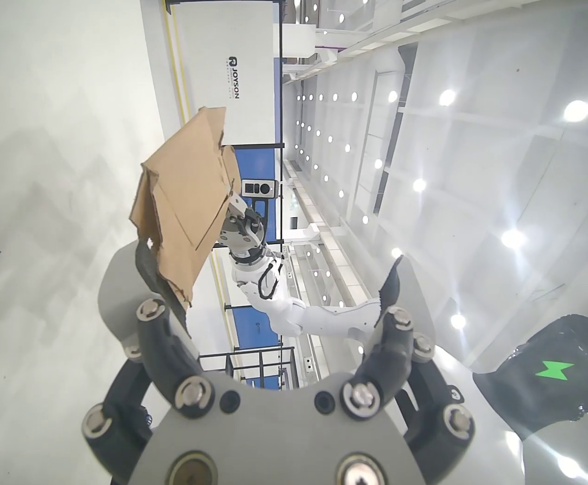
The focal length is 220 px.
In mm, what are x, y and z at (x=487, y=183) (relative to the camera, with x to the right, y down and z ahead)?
(2967, -909, 3417)

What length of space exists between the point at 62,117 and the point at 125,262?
25.7cm

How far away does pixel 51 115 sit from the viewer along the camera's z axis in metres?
0.192

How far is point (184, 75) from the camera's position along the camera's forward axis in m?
2.312

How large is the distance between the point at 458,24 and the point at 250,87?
372.7cm

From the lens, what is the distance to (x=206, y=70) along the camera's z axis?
7.608 feet

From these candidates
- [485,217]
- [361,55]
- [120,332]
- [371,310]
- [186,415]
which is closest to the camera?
[186,415]

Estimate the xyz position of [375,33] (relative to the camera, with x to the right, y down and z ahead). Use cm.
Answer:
(160.8, -411.6, 425.3)

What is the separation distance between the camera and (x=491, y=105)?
3.209 m

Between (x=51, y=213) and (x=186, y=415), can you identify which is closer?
(x=186, y=415)

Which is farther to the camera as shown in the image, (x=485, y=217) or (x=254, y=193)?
(x=485, y=217)

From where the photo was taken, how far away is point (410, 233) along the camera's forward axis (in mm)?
4790

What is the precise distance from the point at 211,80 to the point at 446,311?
203.75 inches

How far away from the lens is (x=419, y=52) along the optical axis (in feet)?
13.483

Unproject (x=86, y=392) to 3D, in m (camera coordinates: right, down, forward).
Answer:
(-0.241, 0.175, 0.222)

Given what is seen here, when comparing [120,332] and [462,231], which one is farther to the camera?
[462,231]

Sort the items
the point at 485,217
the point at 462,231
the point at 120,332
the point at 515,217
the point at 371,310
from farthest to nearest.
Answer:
the point at 462,231 → the point at 485,217 → the point at 515,217 → the point at 371,310 → the point at 120,332

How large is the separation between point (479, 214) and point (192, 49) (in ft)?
14.898

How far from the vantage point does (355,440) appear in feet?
0.159

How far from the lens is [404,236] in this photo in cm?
494.7

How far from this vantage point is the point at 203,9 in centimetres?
205.5

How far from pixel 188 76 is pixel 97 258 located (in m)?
2.919

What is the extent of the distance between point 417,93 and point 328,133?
10.281 ft
